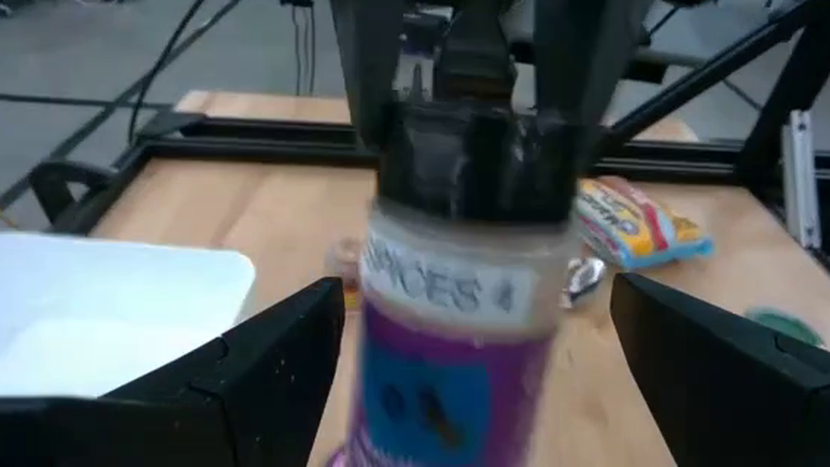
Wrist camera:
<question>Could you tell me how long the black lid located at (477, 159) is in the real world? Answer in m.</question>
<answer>0.039m</answer>
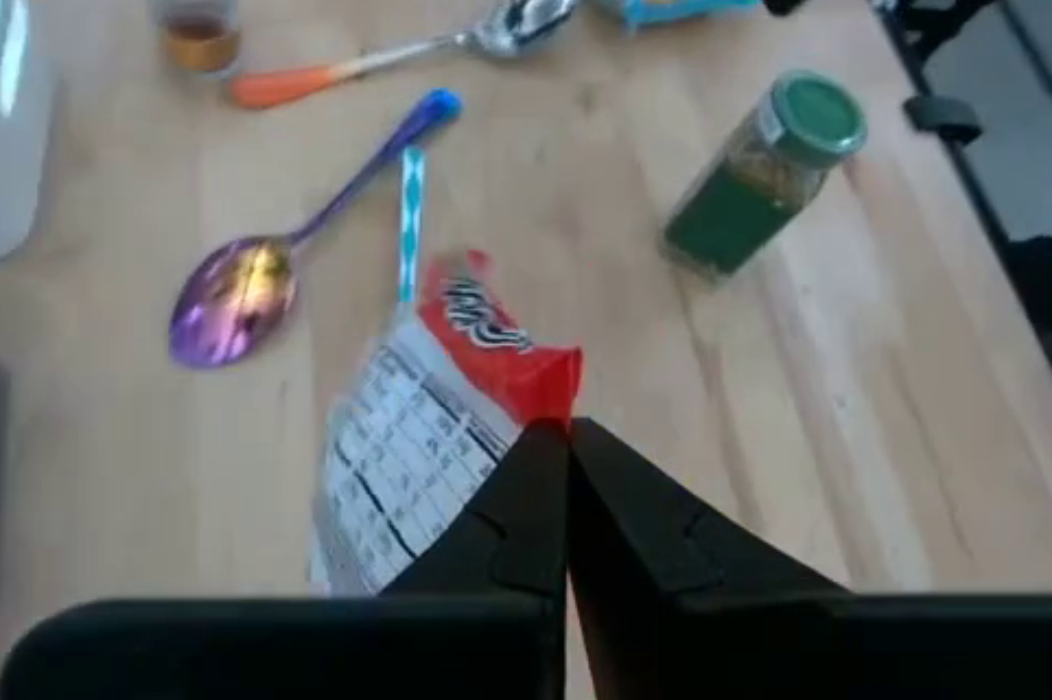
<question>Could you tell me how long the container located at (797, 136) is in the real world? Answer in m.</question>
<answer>0.108m</answer>
